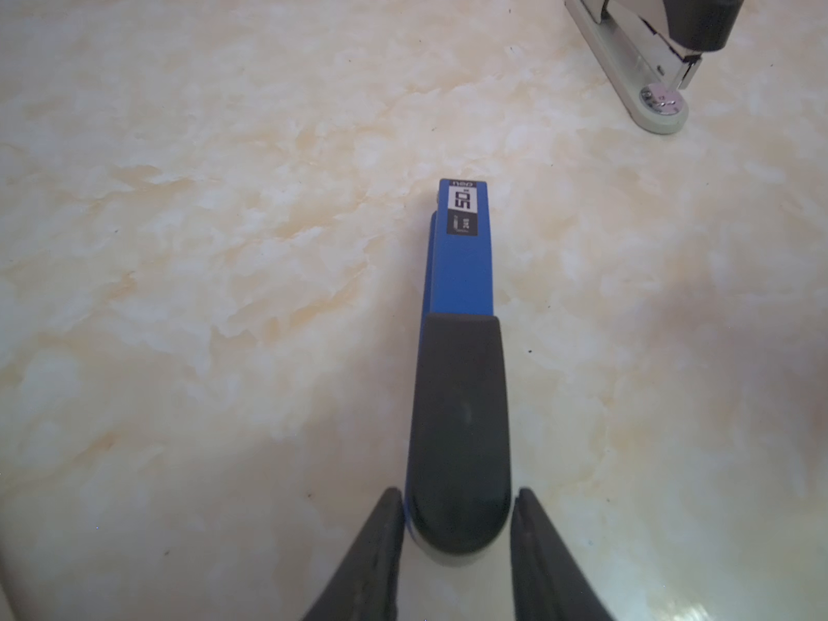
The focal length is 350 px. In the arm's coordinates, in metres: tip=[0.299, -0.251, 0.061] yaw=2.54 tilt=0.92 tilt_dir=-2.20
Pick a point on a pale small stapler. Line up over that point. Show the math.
Pale small stapler: at (650, 40)
Where the gripper would land: (453, 510)
Offset right in the picture ≈ 0.132 m
Offset up in the picture ≈ 0.252 m
Picture right, in the arm's axes = (cos(yaw), sin(yaw)) = (cos(2.54), sin(2.54)) = (-0.824, 0.566)
Picture up, in the arm's axes = (-sin(yaw), cos(yaw)) = (-0.566, -0.824)
Move = offset right · picture right + offset up · picture up = 0.132 · (-0.824, 0.566) + 0.252 · (-0.566, -0.824) = (-0.251, -0.133) m
Target = tip + move = (0.299, -0.251) + (-0.251, -0.133) = (0.048, -0.384) m
Length of the move = √((-0.251)² + (-0.133)²) = 0.284 m
Lined up before the move (within 0.02 m)? 0.284 ≥ 0.02, so no
